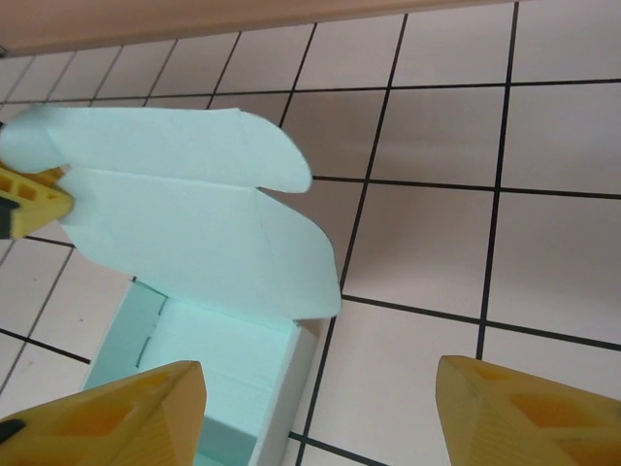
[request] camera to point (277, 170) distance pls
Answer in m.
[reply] 0.167 metres
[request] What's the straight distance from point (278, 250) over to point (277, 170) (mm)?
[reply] 55 millimetres
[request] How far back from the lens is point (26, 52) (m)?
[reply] 0.641 metres
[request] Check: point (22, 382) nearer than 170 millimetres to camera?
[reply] no
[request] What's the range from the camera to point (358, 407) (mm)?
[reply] 252 millimetres
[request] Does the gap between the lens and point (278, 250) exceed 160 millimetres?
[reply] yes
